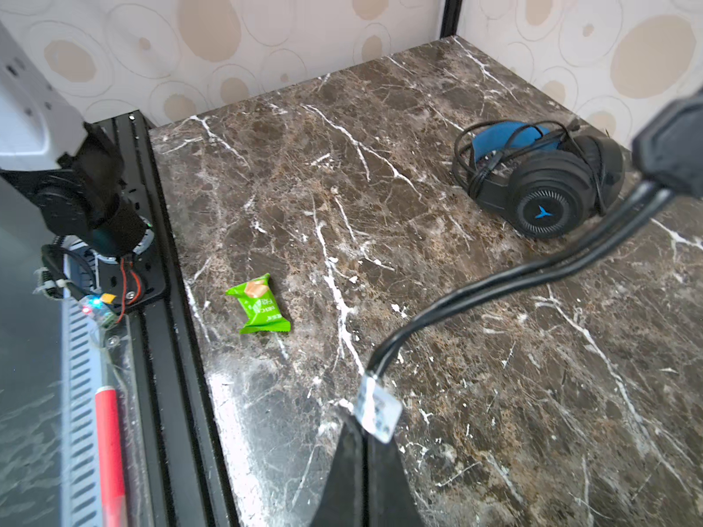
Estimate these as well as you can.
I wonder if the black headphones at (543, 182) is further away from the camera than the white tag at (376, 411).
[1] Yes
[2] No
1
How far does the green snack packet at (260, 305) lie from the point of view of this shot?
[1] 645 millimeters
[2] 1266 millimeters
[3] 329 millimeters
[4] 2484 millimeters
3
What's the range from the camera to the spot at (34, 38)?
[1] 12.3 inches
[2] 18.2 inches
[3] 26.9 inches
2
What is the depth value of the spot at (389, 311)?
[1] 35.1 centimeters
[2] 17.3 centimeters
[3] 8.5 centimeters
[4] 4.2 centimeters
1
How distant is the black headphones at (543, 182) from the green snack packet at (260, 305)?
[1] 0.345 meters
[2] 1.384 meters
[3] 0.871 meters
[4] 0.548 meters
1
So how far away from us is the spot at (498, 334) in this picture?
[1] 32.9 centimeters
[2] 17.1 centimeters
1
